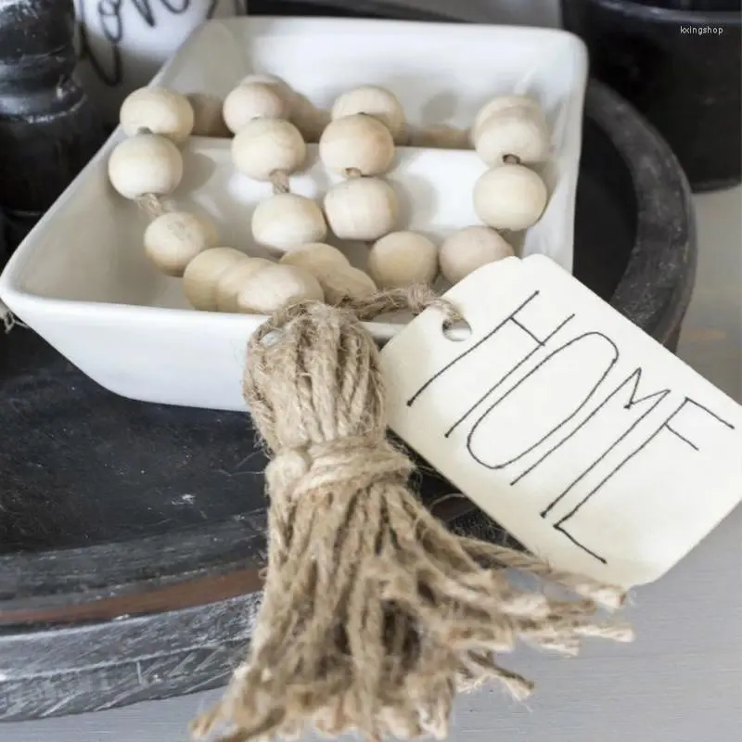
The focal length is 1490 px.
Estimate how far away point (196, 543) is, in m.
0.334
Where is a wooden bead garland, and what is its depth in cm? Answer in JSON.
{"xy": [342, 205], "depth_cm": 40.1}
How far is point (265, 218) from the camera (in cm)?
40.1
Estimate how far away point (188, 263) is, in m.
0.397
